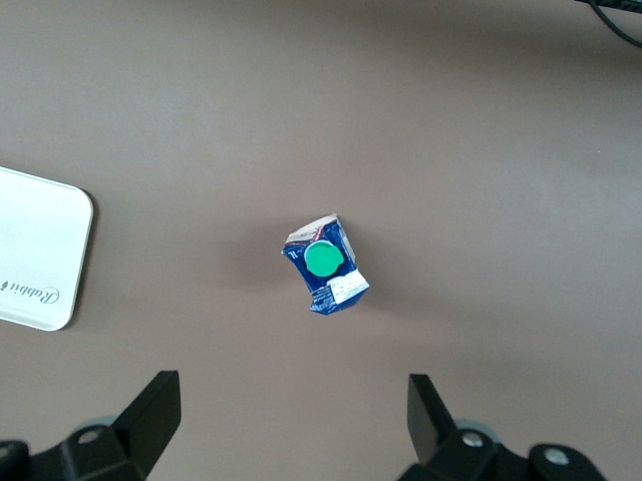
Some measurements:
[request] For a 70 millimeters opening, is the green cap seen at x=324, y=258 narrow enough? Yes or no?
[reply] Yes
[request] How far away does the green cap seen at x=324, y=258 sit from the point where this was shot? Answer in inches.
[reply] That's 14.4 inches.
